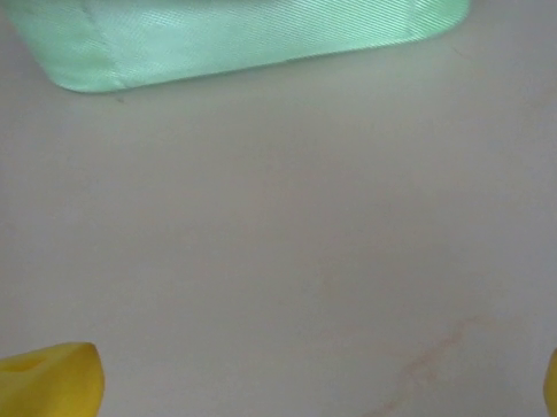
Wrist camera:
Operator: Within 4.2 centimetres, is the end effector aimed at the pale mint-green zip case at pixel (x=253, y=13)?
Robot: no
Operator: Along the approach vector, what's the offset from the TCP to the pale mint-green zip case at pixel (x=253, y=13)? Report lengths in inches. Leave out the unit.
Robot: 6.6
